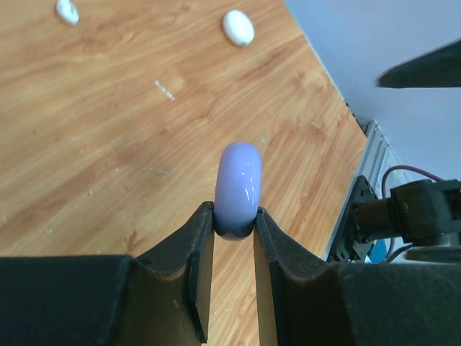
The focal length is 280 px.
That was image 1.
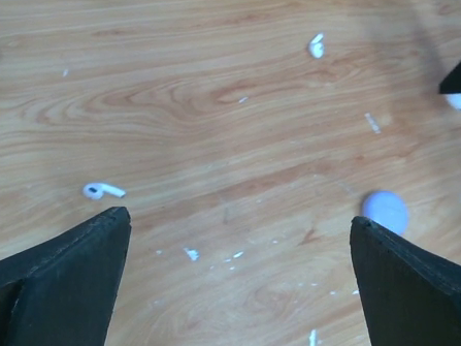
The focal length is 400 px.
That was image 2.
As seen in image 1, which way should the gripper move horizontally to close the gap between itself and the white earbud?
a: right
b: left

b

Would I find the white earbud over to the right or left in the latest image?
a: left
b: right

a

